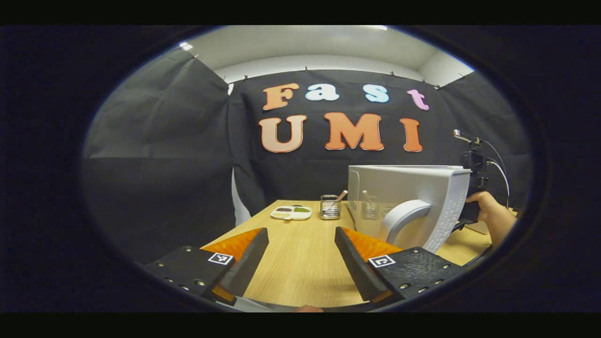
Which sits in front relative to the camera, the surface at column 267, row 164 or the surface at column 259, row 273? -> the surface at column 259, row 273
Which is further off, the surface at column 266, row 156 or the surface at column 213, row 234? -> the surface at column 266, row 156
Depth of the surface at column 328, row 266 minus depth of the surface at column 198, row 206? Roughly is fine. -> -43cm
